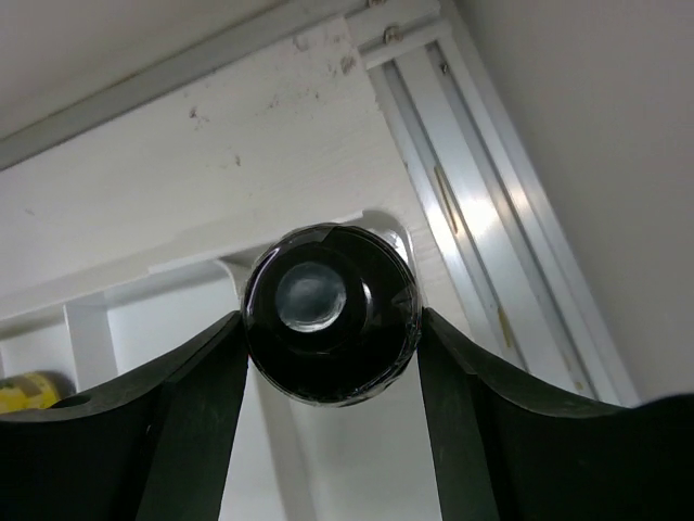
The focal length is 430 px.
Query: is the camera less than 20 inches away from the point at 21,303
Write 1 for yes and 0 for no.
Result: 1
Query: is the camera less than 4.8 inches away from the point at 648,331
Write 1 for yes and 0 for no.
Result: 0
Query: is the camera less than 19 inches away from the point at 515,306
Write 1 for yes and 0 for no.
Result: 1
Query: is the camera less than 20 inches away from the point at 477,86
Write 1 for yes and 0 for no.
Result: 1
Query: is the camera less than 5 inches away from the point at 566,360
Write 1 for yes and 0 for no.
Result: 0
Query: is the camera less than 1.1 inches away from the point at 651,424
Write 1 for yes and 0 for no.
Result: 0
